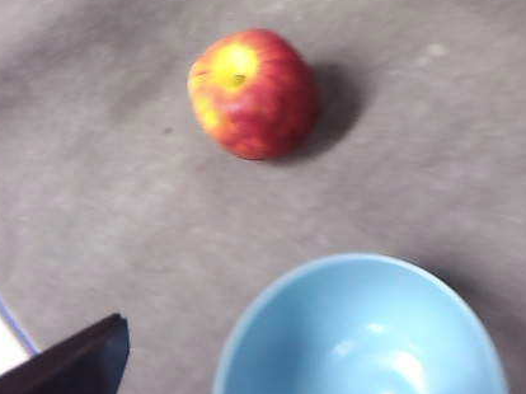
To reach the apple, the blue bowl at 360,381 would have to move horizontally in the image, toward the left.
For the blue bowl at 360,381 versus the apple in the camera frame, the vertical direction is down.
